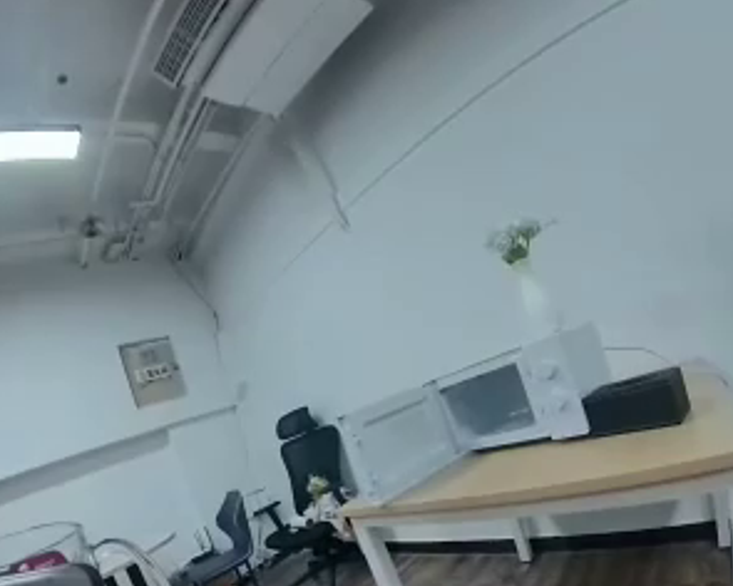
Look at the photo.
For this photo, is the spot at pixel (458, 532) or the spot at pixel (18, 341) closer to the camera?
The spot at pixel (458, 532)

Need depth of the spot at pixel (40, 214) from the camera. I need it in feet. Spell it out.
Eight feet

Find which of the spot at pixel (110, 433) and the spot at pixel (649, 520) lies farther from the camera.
The spot at pixel (110, 433)

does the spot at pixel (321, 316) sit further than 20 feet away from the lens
No

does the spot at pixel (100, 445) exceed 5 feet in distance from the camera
Yes

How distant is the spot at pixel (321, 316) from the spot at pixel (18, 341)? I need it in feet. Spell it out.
Eight feet

